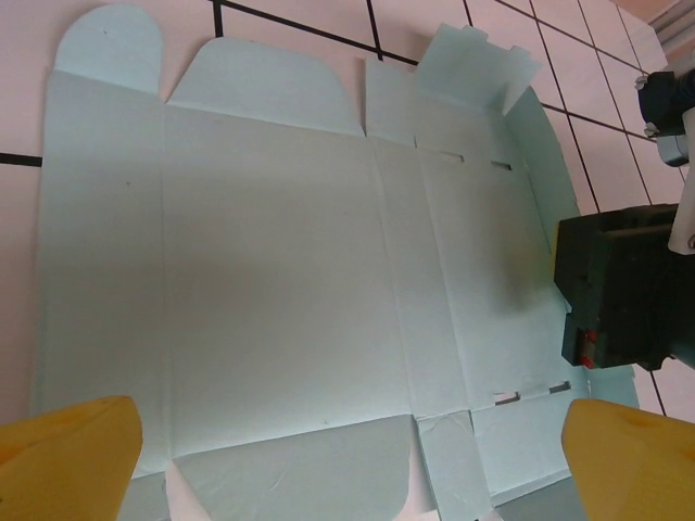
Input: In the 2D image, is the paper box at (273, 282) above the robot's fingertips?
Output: Yes.
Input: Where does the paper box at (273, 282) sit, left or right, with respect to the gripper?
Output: Left!
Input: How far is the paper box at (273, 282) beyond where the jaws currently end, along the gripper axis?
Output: Roughly 3.6 in.
